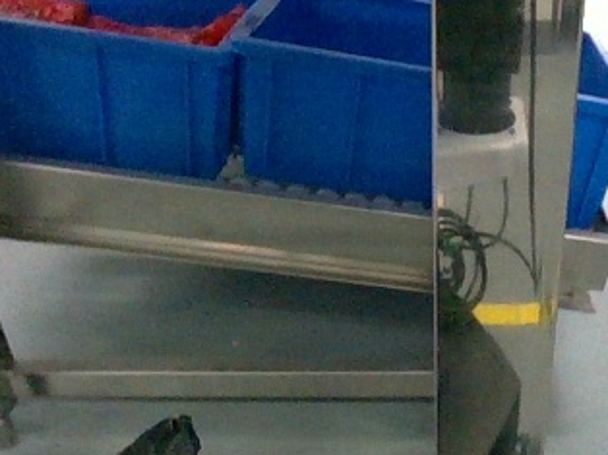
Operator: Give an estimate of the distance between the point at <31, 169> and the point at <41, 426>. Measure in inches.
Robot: My estimate is 13.6 inches.
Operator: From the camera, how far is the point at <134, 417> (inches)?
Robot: The depth is 41.2 inches.
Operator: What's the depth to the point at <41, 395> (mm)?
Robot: It's 1059 millimeters away.
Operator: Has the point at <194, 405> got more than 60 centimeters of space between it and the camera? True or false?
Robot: True.
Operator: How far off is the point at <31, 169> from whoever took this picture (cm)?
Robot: Close to 93.5 centimeters.
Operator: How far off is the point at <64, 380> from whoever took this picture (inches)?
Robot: 41.1 inches or so.
